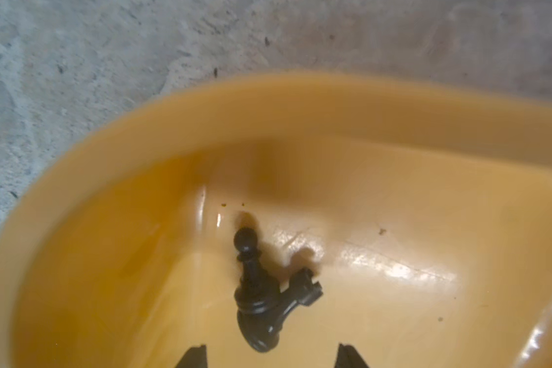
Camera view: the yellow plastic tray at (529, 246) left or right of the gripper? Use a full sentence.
To line up with the yellow plastic tray at (529, 246), the gripper must shift right.
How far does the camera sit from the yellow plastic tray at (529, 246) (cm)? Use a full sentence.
In this image, the depth of the yellow plastic tray at (529, 246) is roughly 10.7 cm.
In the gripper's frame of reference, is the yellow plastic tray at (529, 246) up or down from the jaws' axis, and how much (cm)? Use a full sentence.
The tool-frame vertical offset from the gripper line to the yellow plastic tray at (529, 246) comes out to 2.0 cm up.
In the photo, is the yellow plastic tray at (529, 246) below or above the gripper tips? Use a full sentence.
The yellow plastic tray at (529, 246) appears above the gripper tips in the photo.
